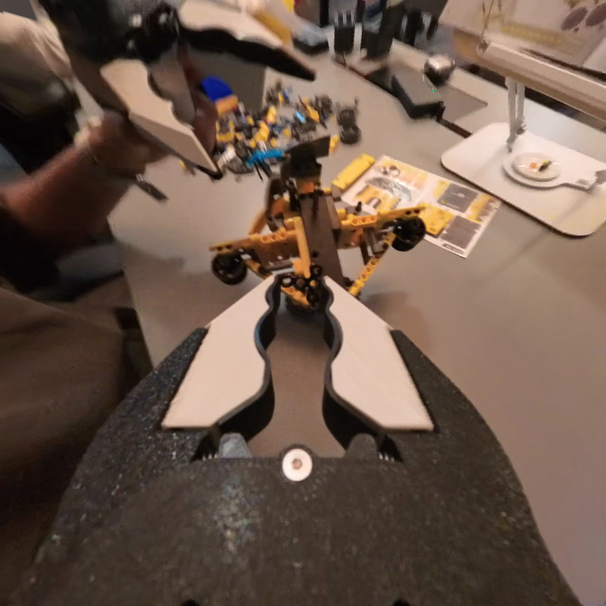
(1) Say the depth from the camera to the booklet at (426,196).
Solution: Roughly 14.9 in
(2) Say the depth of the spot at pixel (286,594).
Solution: Roughly 1.5 in
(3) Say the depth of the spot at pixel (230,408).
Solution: Roughly 2.6 in
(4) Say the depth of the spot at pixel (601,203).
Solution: Roughly 13.5 in
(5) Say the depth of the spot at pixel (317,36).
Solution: Roughly 24.6 in
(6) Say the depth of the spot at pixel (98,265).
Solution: Roughly 17.4 in
